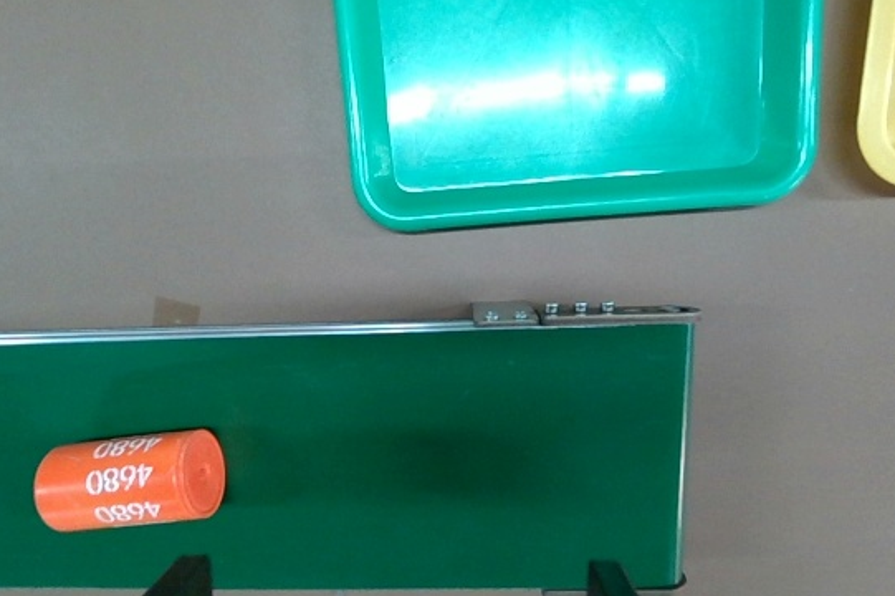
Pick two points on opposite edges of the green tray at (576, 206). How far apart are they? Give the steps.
True size ≈ 25.3 cm
Opposite edges: (343, 87), (819, 87)
Apparent size = 819 - 343 = 476 px
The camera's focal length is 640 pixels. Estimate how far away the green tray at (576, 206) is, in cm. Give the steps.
Distance from the camera = focal length × true size / apparent size = 640 × 25.3 / 476 = 34.0 cm
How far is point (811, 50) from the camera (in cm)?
33.0
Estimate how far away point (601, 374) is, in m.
0.329
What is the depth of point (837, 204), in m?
0.367
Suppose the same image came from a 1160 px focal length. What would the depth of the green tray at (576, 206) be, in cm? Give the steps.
Distance from the camera = focal length × true size / apparent size = 1160 × 25.3 / 476 = 61.7 cm
